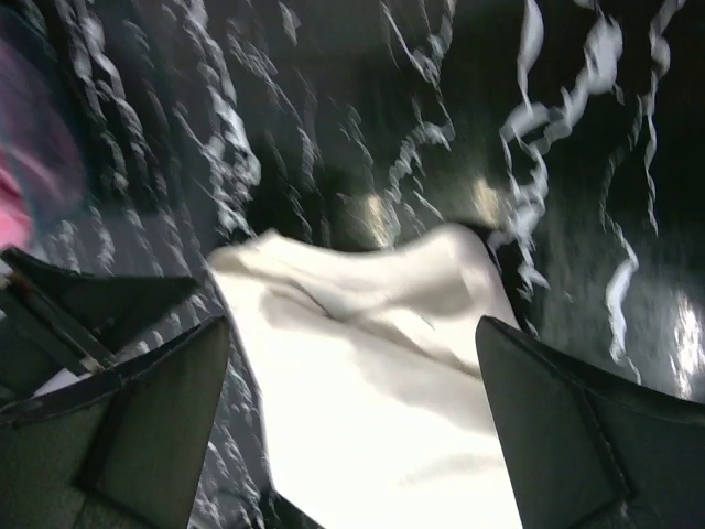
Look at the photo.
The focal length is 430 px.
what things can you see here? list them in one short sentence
there's a piece of white fabric, something pink at the left edge, and dark gripper fingers over a black marbled surface.

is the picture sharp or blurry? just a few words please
a bit blurry and grainy

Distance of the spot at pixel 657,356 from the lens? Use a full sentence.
From the viewpoint of this photo, the spot at pixel 657,356 is 0.184 meters away.

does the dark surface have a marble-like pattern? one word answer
yes

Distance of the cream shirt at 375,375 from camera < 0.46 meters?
Yes.

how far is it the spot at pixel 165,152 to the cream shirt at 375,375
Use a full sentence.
The segment joining the spot at pixel 165,152 and the cream shirt at 375,375 has a length of 0.251 meters.

